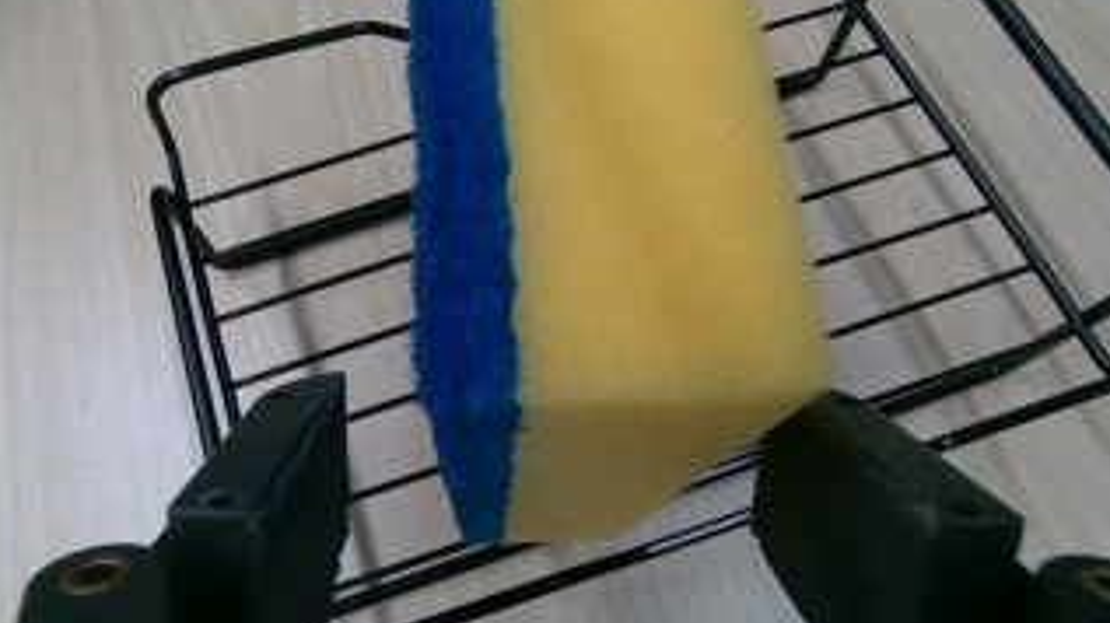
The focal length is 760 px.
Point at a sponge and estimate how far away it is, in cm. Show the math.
Location: (621, 348)
Edge pixels: (413, 247), (802, 242)
Apparent size = √((802 - 413)² + (247 - 242)²) = 389 px
Actual size ≈ 3.4 cm
Depth = focal length · actual size / apparent size = 760 · 3.4 / 389 = 6.6 cm
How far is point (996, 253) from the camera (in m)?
0.221
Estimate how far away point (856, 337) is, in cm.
21.3
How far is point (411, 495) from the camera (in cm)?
20.2
